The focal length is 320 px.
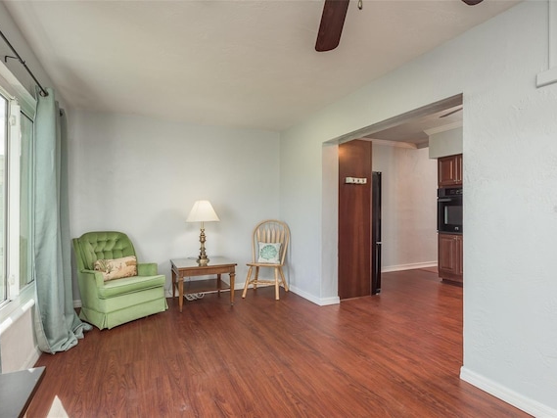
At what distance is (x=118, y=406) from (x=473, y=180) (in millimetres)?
2777

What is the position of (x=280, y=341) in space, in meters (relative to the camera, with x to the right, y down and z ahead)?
(0.02, 1.23, 2.97)

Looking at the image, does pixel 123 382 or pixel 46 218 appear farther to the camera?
pixel 46 218

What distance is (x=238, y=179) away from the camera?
16.4ft

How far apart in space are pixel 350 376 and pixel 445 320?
5.90 feet

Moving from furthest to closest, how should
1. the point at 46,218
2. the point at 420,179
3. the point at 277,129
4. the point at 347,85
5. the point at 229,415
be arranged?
the point at 420,179 > the point at 277,129 > the point at 347,85 > the point at 46,218 > the point at 229,415

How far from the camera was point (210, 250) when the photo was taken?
479 centimetres

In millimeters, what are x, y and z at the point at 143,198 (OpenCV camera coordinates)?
(-1869, -150, 4405)

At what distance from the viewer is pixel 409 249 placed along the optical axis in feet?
21.7

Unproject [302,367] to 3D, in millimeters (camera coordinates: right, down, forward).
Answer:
(189, 1226, 2468)

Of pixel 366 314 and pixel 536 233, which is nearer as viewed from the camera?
pixel 536 233

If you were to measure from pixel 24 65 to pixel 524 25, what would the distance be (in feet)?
10.8

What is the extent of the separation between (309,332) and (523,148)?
7.65ft

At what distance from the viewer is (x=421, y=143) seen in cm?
650

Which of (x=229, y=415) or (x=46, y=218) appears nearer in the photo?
(x=229, y=415)

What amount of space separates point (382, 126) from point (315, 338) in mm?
2177

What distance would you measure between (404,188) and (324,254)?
3.36 metres

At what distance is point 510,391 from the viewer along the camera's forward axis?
2.02 meters

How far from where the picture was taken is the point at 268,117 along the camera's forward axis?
439cm

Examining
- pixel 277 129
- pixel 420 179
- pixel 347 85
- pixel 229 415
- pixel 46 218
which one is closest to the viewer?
pixel 229 415

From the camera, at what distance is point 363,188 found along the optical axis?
448cm

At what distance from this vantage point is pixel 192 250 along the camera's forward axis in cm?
468

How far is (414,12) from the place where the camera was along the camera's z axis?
2063 millimetres
